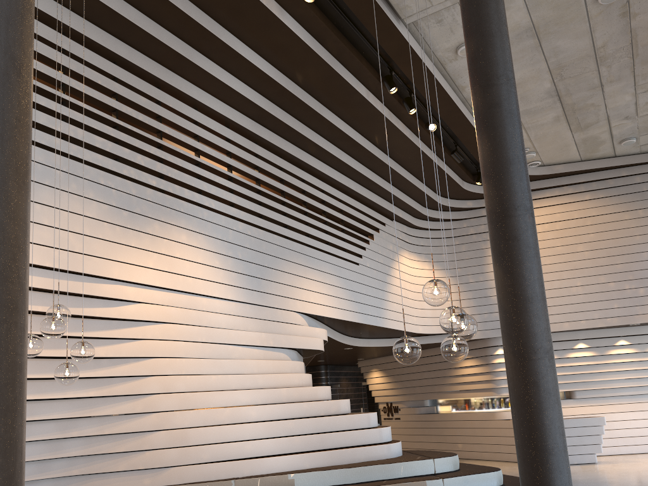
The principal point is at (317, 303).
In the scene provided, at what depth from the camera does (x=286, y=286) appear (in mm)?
7762

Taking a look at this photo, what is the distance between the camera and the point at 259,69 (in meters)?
6.71

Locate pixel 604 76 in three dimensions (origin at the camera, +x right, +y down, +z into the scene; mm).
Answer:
(4337, -3428, 8446)

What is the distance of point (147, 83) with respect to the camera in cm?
613

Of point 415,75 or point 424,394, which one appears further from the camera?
point 424,394

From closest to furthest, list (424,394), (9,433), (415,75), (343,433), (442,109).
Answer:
(9,433) → (343,433) → (415,75) → (442,109) → (424,394)

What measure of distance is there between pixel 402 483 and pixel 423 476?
1.33ft

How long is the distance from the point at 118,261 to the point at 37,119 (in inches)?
54.8

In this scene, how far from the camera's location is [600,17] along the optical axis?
7.06 metres

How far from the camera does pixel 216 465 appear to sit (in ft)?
18.5

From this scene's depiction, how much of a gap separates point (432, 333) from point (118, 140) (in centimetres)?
824

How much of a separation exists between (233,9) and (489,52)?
2.81 m

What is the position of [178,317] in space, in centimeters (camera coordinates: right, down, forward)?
(-147, 15, 590)

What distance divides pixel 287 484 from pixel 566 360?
28.7ft

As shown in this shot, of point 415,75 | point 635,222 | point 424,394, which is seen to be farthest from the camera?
point 424,394

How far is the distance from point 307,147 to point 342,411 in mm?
4079

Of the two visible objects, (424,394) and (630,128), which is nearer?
(630,128)

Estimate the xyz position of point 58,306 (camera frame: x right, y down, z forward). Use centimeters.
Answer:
(-188, 2, 406)

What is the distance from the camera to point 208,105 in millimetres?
6771

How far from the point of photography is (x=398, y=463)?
603 cm

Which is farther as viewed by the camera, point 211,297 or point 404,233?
point 404,233

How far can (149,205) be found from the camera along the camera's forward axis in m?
5.78

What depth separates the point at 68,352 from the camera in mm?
5035
